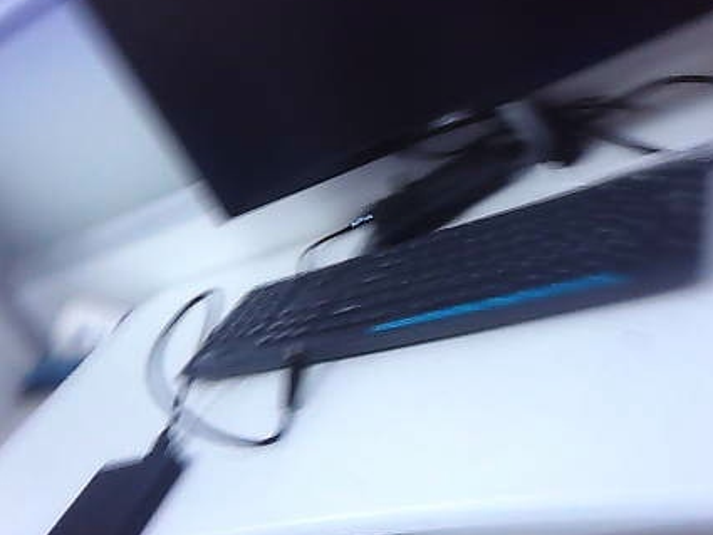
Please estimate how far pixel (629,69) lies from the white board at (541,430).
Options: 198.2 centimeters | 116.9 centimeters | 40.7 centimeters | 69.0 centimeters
40.7 centimeters

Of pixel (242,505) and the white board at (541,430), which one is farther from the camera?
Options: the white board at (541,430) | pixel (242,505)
pixel (242,505)

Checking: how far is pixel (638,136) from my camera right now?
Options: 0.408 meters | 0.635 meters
0.635 meters

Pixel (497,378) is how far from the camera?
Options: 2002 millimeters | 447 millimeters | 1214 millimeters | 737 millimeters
447 millimeters

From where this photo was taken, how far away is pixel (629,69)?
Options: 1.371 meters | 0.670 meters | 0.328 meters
0.670 meters

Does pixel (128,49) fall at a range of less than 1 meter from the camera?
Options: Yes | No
Yes

